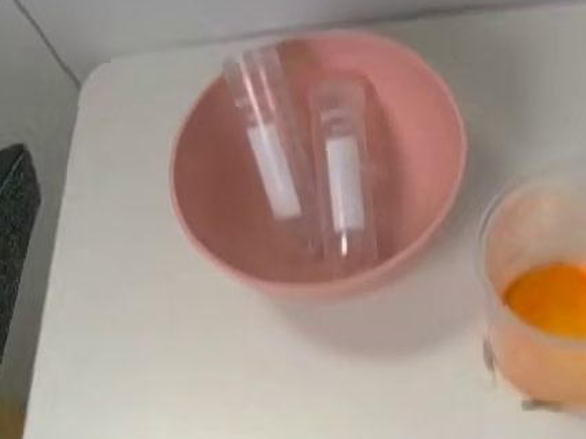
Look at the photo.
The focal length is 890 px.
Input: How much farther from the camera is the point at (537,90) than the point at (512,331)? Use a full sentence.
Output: The camera's distance to the point at (537,90) is greater than its distance to the point at (512,331) by 12.5 centimeters.
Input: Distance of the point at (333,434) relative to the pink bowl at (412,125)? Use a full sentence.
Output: Going straight from the pink bowl at (412,125) to the point at (333,434) covers 16.9 centimeters.
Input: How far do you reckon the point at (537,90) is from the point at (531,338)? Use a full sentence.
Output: Taking depth into account, the point at (537,90) and the point at (531,338) are 19.0 centimeters apart.
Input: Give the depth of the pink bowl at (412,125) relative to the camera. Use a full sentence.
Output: Measured from the camera, the pink bowl at (412,125) is 47.7 centimeters away.
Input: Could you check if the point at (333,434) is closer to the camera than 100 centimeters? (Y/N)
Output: Y
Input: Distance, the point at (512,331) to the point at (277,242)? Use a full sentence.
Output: The direct distance between the point at (512,331) and the point at (277,242) works out to 15.5 centimeters.
